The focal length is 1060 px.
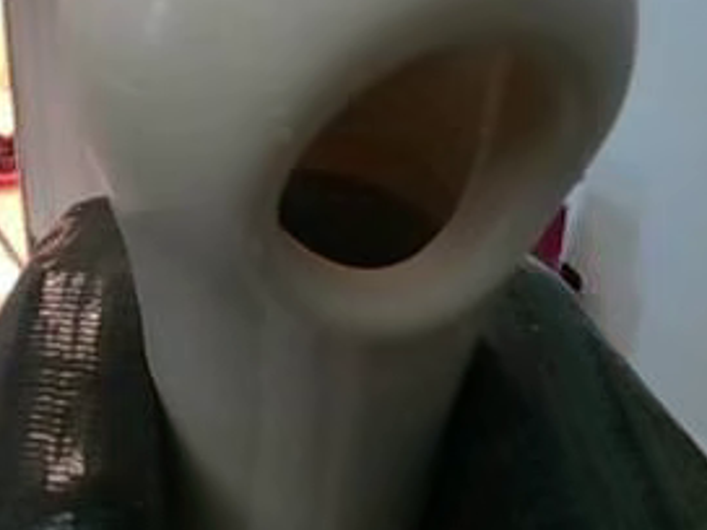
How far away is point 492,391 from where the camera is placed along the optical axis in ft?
0.251

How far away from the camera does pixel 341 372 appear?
0.062 meters

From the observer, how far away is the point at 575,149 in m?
0.069

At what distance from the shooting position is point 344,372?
0.062 metres

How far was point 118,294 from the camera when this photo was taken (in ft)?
0.224

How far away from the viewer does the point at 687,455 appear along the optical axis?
84 millimetres
